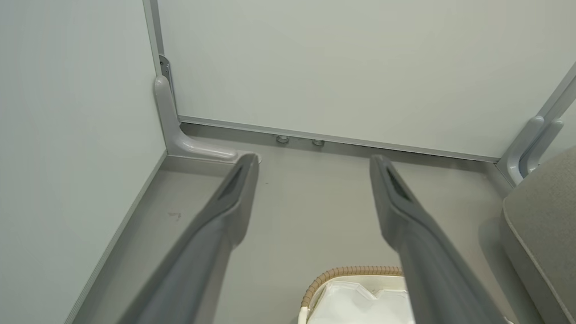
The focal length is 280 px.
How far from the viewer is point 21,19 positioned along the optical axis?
0.246 m

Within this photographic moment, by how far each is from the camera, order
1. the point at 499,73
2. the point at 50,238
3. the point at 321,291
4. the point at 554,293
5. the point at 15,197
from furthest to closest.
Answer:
1. the point at 499,73
2. the point at 554,293
3. the point at 321,291
4. the point at 50,238
5. the point at 15,197

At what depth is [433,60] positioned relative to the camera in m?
0.605

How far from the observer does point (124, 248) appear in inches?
21.85

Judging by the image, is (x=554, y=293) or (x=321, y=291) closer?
(x=321, y=291)

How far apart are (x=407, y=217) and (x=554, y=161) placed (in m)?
0.638

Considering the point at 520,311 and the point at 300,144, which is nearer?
the point at 520,311

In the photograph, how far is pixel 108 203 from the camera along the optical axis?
0.443 m

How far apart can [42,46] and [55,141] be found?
0.101m

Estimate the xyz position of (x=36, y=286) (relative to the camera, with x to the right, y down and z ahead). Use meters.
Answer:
(-0.281, 0.139, 0.320)

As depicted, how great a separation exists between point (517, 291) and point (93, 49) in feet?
2.890

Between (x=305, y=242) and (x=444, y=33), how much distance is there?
546mm

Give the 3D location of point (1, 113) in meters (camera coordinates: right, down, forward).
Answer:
(-0.253, -0.043, 0.246)

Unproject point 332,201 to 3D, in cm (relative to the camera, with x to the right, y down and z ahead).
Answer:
(11.3, 9.8, 69.6)

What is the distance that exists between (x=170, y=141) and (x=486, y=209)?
0.839 m

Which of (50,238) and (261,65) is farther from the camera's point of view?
(261,65)

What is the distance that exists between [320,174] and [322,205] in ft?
0.351

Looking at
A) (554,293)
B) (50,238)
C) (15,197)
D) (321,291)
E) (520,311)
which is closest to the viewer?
(15,197)

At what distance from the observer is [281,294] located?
52.2cm

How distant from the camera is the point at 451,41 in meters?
0.574

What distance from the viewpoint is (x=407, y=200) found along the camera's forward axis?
8.0 centimetres

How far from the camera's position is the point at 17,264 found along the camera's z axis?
0.949ft

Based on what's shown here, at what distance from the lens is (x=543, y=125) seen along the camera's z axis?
69.6 centimetres
